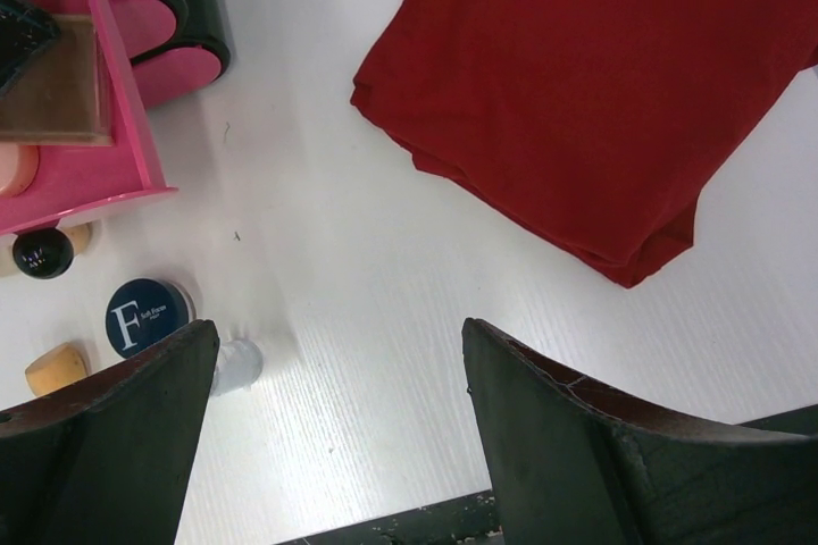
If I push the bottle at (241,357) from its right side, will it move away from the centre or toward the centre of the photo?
away from the centre
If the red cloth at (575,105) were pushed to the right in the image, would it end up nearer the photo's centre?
no
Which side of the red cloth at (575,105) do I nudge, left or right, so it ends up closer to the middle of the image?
right
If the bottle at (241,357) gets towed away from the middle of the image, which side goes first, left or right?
left
